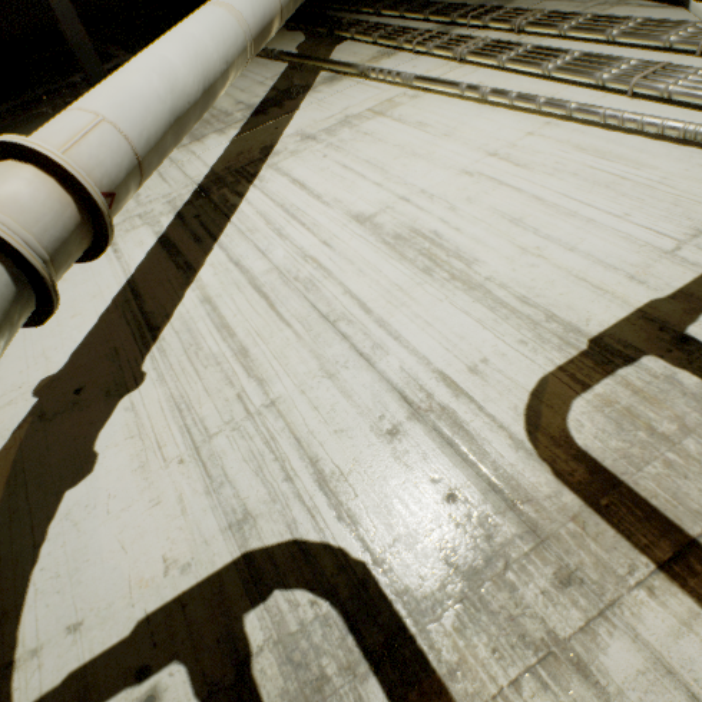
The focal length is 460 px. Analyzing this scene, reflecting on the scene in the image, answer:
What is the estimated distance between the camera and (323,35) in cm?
790

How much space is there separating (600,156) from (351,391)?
2742 millimetres

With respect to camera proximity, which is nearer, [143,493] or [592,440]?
[592,440]

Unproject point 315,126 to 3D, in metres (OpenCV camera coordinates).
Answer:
(-0.39, -2.40, 5.19)

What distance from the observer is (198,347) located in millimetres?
2938

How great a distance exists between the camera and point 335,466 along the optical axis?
6.98 feet

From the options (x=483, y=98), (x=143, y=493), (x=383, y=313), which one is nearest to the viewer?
(x=143, y=493)

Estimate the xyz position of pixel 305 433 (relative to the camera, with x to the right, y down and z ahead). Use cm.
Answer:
(-23, 43, 230)

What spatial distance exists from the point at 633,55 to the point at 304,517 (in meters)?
5.42

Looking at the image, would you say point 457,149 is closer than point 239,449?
No

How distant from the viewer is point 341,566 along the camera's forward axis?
1.79m

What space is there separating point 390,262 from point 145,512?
2143mm

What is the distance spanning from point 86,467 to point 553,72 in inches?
203

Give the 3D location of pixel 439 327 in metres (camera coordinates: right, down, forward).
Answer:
(0.50, -0.12, 2.66)

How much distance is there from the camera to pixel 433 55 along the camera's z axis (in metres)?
6.05

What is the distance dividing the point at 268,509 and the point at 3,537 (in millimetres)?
1396

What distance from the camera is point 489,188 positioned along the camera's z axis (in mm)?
3617

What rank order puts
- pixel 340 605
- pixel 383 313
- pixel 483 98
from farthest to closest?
pixel 483 98 > pixel 383 313 > pixel 340 605

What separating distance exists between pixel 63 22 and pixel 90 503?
21.8 feet

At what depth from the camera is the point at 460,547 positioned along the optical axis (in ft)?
5.80

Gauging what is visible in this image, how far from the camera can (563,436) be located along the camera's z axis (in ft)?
6.68

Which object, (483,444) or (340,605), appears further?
(483,444)

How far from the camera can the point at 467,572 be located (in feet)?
5.57
